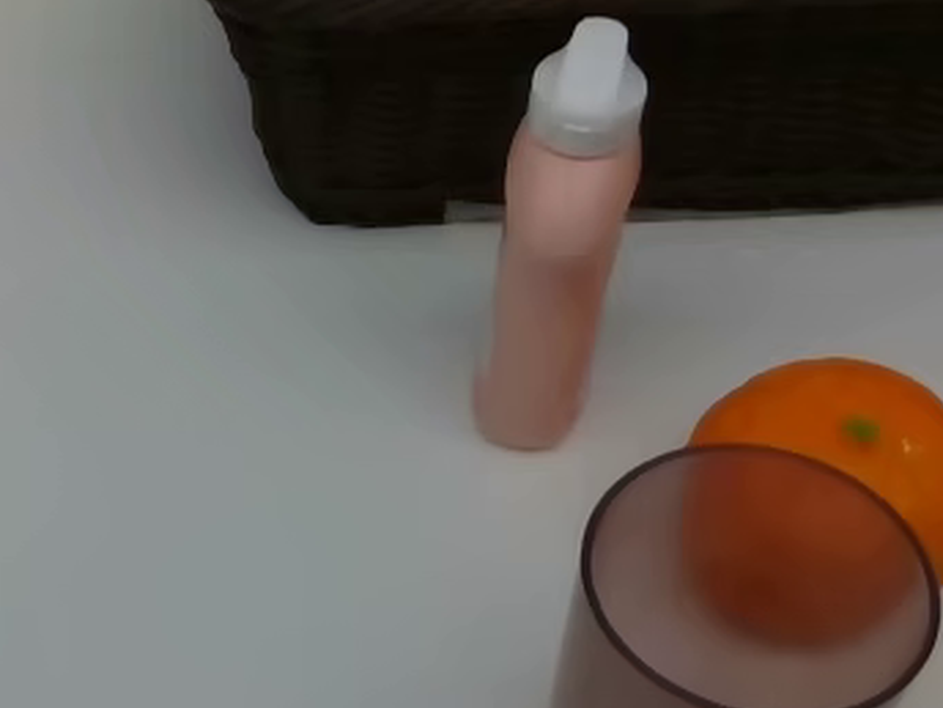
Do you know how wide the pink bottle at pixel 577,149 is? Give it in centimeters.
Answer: approximately 2.9 centimeters
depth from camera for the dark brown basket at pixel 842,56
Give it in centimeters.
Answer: approximately 47.8 centimeters
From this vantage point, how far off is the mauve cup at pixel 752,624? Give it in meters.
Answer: approximately 0.379 meters
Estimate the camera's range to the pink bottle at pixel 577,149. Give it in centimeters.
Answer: approximately 41.1 centimeters
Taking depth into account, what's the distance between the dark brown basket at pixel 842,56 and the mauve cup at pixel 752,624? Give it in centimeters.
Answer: approximately 19.4 centimeters
